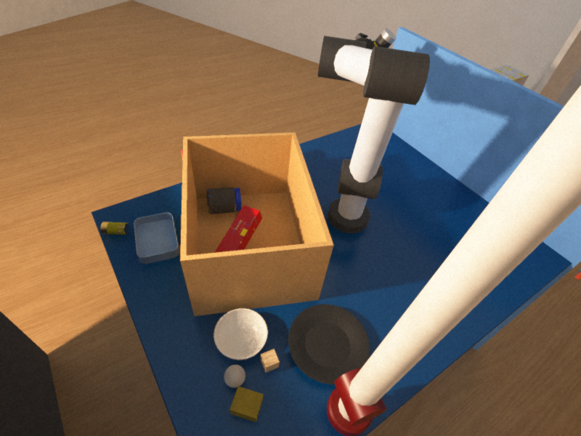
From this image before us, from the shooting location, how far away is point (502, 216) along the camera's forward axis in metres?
0.289

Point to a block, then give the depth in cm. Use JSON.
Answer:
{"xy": [246, 404], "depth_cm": 67.5}

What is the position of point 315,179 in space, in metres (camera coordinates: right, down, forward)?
(0.085, -0.131, 1.185)

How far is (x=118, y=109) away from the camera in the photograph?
2471 mm

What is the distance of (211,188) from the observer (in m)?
1.054

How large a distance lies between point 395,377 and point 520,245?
0.294 metres

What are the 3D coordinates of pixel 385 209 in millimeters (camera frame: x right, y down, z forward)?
(300, -26, 1112)

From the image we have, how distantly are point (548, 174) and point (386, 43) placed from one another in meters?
0.899

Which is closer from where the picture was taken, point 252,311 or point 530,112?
point 252,311

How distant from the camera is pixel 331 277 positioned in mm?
921

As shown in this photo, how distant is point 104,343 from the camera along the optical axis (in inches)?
53.79

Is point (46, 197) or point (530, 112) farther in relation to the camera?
point (46, 197)

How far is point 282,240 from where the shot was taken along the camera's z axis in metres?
0.988

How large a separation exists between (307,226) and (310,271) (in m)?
0.144

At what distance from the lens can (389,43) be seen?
3.327 ft

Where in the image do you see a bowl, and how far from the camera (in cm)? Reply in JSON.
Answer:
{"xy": [240, 333], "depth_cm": 79.4}

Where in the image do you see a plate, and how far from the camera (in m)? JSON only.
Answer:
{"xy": [327, 342], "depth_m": 0.796}

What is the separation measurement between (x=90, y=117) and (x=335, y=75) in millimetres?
2138

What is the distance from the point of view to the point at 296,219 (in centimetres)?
100.1

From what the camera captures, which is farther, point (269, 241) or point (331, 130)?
point (331, 130)

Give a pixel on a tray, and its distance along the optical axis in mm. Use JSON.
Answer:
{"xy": [155, 237], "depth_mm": 959}
